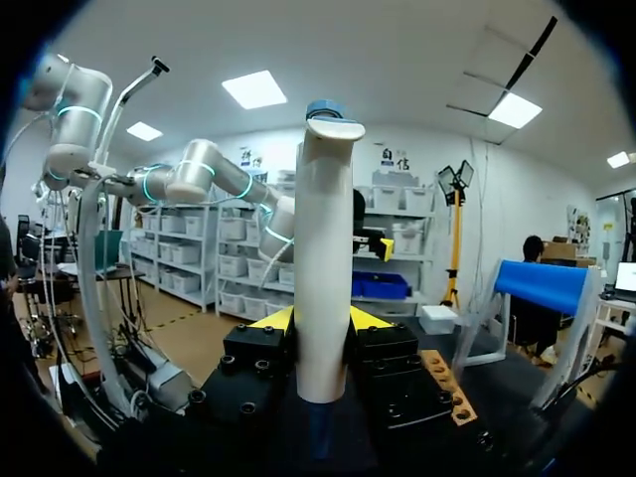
(1) Of the point at x=401, y=148 and the point at x=391, y=233, which lies nearer to the camera? Tell me briefly.
Solution: Looks like the point at x=391, y=233.
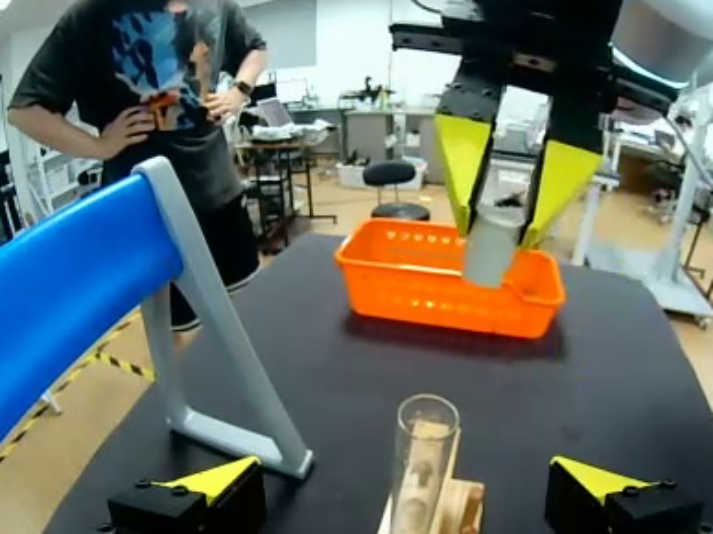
(2) Of the point at x=555, y=255 and the point at x=485, y=102, which lies nearer to the camera? Tell me briefly.
Solution: Looks like the point at x=485, y=102.
